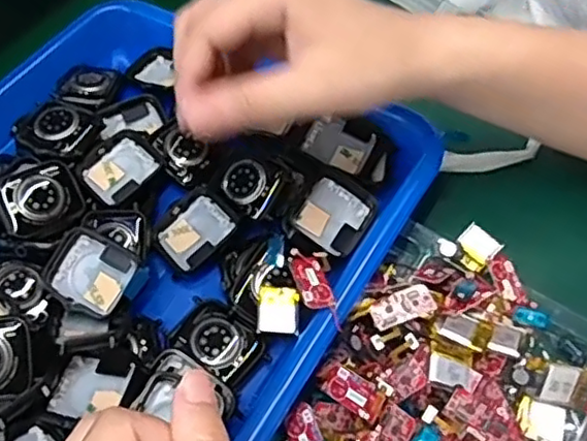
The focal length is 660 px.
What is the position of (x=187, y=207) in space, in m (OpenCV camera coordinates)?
(-0.057, -0.007, 0.345)

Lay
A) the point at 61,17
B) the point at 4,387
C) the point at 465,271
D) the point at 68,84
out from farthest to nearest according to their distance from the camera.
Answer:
1. the point at 61,17
2. the point at 68,84
3. the point at 465,271
4. the point at 4,387

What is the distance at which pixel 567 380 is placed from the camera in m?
0.31

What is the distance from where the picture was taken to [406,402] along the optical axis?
0.29 meters

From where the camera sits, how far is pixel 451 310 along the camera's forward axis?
12.61 inches

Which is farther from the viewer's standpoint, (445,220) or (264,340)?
(445,220)

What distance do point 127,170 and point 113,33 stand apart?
118mm

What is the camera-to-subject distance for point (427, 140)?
35.9cm

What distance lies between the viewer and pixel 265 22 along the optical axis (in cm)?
28.0

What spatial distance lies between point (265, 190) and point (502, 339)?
0.438 ft

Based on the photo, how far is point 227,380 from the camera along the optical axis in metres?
0.29

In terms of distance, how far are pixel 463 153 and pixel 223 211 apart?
0.15 m

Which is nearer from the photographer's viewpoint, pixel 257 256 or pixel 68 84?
pixel 257 256

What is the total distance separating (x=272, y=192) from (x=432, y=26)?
0.11 metres

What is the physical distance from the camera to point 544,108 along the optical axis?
325 mm

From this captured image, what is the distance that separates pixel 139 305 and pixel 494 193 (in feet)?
0.68

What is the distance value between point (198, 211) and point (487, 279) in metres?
0.15

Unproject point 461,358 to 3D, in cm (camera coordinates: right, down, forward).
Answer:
(7.3, 6.1, 29.9)

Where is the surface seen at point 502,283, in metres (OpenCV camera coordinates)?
(0.102, 0.031, 0.336)

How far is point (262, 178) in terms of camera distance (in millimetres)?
342

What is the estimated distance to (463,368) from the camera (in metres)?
0.29

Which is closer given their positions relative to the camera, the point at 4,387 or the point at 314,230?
the point at 4,387

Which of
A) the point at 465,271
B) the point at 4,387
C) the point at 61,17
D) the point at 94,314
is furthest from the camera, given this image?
the point at 61,17
